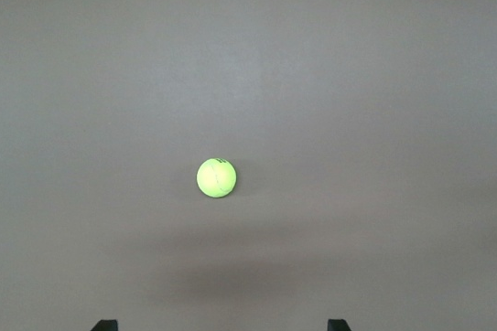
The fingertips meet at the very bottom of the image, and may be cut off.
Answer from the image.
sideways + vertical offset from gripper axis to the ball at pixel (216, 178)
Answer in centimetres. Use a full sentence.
The alignment correction needed for the ball at pixel (216, 178) in the tool frame is 3.9 centimetres to the left and 4.6 centimetres up.
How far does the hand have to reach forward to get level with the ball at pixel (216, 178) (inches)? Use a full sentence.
Along where the gripper points, the separation between its tips and the ball at pixel (216, 178) is 16.5 inches.
